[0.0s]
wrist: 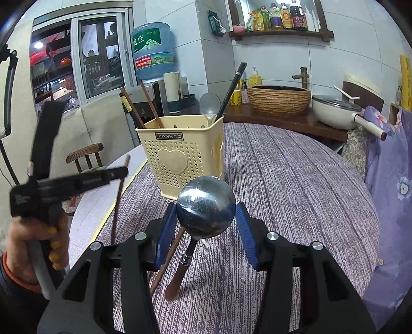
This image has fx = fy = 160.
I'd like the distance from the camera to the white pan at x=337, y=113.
47.7 centimeters from the camera.
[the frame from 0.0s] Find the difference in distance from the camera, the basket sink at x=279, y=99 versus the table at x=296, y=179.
Looks like 33.9 centimeters.
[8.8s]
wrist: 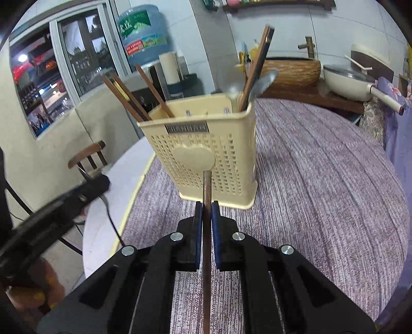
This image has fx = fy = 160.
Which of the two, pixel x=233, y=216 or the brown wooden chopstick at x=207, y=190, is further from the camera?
Pixel x=233, y=216 is farther.
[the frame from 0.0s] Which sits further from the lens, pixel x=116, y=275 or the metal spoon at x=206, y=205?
My answer is pixel x=116, y=275.
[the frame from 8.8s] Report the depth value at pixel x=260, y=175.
Looks like 27.8 centimeters.
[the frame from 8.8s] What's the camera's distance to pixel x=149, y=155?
Around 42.8 centimeters.
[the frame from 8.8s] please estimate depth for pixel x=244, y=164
It's roughly 17.4 centimeters from the lens.
